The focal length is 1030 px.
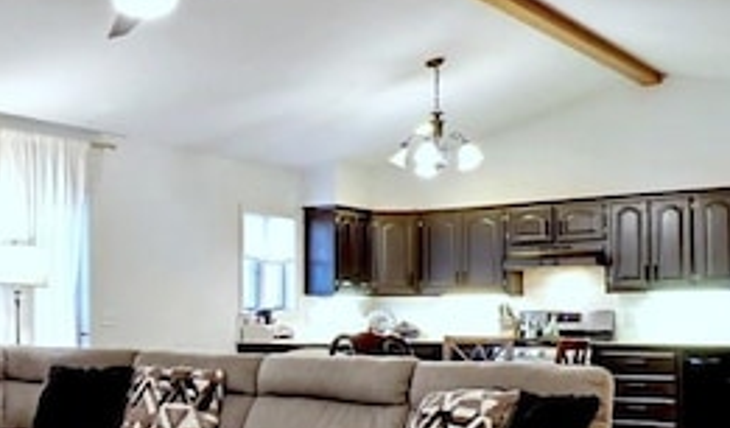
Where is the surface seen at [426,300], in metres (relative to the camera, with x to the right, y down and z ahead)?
(0.55, 0.82, 9.73)

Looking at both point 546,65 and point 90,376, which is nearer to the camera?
point 90,376

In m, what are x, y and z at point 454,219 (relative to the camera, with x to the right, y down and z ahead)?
(0.78, 0.07, 9.54)

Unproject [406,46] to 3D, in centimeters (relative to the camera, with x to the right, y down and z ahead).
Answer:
(25, -110, 712)

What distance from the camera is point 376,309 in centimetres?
993

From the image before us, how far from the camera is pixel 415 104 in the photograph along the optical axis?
8.52m

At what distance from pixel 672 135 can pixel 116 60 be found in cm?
466

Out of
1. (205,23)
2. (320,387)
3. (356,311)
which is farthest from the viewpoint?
(356,311)

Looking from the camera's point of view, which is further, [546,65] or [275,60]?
[546,65]

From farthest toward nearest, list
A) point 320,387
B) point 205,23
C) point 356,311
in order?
point 356,311 > point 205,23 > point 320,387

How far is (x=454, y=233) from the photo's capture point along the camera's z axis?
9515 mm

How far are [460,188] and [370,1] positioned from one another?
146 inches

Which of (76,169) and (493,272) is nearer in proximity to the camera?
(76,169)

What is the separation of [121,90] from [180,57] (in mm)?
549

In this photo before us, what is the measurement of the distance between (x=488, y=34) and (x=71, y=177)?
2.99 meters

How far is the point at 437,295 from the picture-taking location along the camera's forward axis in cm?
962

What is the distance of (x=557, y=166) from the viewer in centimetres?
921

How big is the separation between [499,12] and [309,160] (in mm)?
2810

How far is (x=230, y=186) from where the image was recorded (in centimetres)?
865

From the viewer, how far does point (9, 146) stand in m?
6.64

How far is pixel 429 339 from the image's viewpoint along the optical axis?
9457 mm

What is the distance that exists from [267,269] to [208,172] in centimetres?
120

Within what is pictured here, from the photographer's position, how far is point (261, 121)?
311 inches
